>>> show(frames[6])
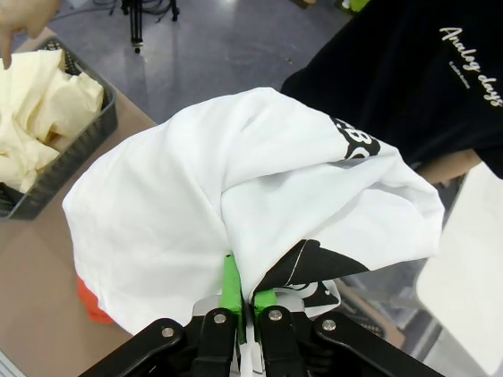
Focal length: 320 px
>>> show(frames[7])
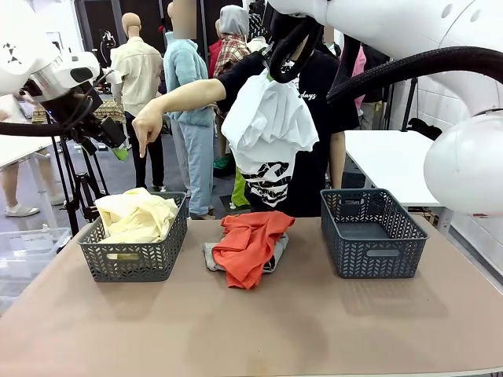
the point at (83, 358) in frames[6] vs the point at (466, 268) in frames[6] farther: the point at (466, 268) in frames[6]
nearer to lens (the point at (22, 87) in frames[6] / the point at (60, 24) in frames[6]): the point at (22, 87) in frames[6]
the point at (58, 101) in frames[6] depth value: 472 millimeters
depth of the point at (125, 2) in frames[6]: 1496 millimeters
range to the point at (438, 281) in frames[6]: 750 millimeters
